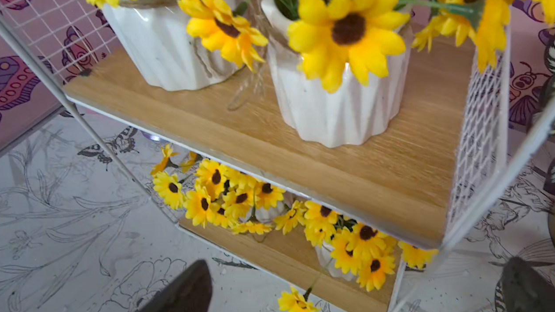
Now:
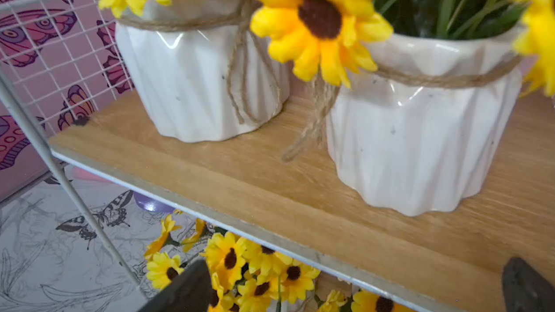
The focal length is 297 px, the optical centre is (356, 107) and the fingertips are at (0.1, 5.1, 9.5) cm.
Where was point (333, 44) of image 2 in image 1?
[239, 42]
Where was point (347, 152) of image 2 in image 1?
[283, 102]
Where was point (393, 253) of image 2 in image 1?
[313, 171]
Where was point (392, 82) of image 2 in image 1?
[299, 58]
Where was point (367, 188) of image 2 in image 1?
[298, 127]
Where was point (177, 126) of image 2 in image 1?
[160, 78]
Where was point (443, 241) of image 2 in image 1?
[350, 164]
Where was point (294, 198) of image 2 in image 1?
[249, 134]
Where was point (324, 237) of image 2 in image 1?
[267, 161]
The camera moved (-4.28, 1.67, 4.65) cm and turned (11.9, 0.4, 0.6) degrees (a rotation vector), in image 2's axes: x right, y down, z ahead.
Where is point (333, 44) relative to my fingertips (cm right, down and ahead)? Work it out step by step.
Match in image 1: (239, 42)
Lens distortion: small
Without the rotation = (239, 42) rotated by (-11.9, -0.4, -0.6) degrees = (239, 106)
Parallax in x = 239 − 333 = -94 px
Pixels from centre = 239 − 356 = -117 px
Depth = (focal length × move right − pixels from centre × move ahead) / parallax = (297 × (-4.28) − (-117) × 4.65) / (-94) = (-1271.16 − (-544.05)) / (-94) = -727.11 / (-94) = 7.7 cm
Right of the camera = (x − centre x) × depth / focal length = (333 − 356) × 7.7 / 297 = -0.6 cm
Down from the camera = (y − centre y) × depth / focal length = (44 − 107) × 7.7 / 297 = -1.6 cm
Offset = (right, down, depth) − fingertips = (-0.6, -1.6, 7.7) − (0.1, 5.1, 9.5) = (-0.7, -6.7, -1.8) cm
Is that point where the fingertips would close? no
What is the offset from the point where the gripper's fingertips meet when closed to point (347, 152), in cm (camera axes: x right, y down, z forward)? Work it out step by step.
Match in image 1: (283, 102)
Lens distortion: small
Without the rotation = (283, 102) rotated by (-11.9, -0.4, -0.6) degrees = (280, 165)
Parallax in x = 280 − 347 = -67 px
Pixels from centre = 280 − 356 = -76 px
Depth = (focal length × move right − pixels from centre × move ahead) / parallax = (297 × (-4.28) − (-76) × 4.65) / (-67) = (-1271.16 − (-353.4)) / (-67) = -917.76 / (-67) = 13.7 cm
Right of the camera ≈ -0.4 cm
Down from the camera ≈ 1.9 cm
Offset = (right, down, depth) − fingertips = (-0.4, 1.9, 13.7) − (0.1, 5.1, 9.5) = (-0.5, -3.2, 4.2) cm
Is that point where the fingertips would close? no
